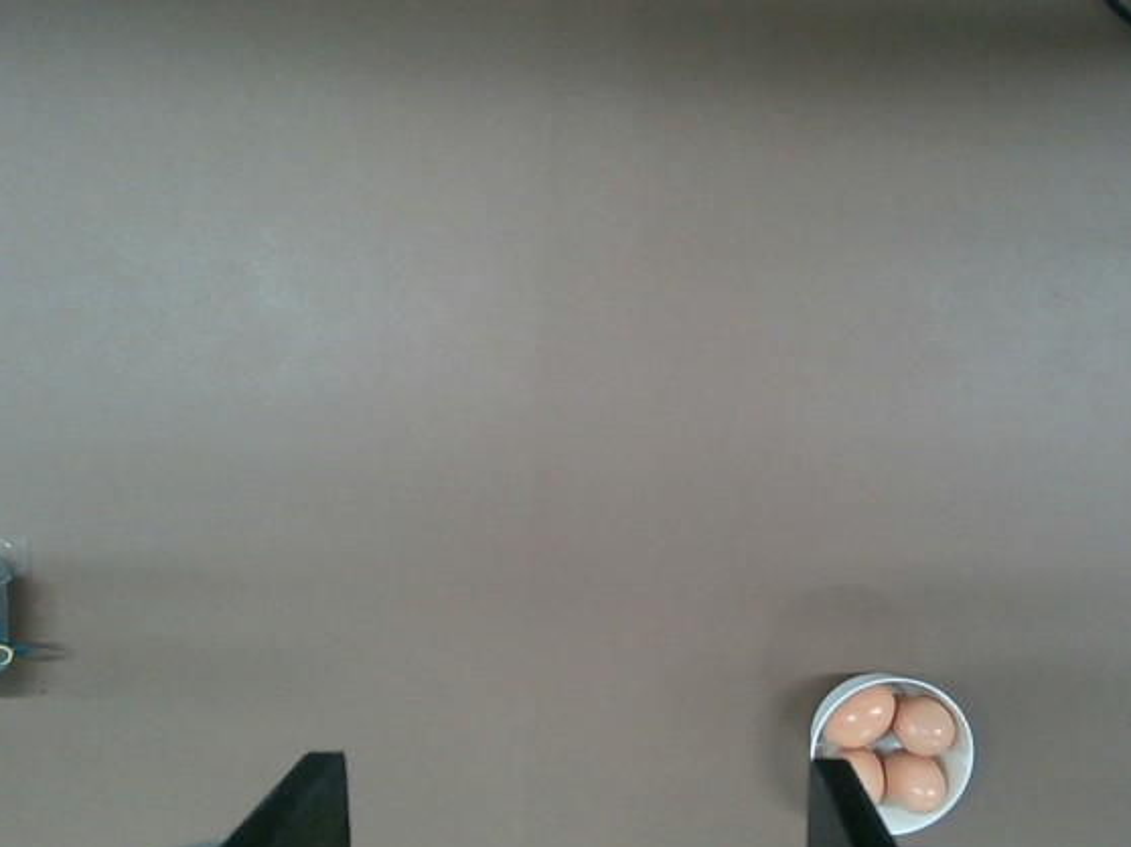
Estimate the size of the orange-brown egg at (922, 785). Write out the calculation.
Actual size ≈ 4.5 cm
Edges: (884, 774), (947, 792)
Apparent size = sqrt((947 - 884)^2 + (792 - 774)^2) = 66 px
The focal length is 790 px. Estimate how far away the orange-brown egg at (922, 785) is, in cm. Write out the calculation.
Depth = focal length * actual size / apparent size = 790 * 4.5 / 66 = 53.9 cm
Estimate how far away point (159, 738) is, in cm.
59.9
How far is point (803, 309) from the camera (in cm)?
57.2
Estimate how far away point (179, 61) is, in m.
0.55
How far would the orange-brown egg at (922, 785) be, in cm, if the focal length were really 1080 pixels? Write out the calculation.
Depth = focal length * actual size / apparent size = 1080 * 4.5 / 66 = 73.6 cm
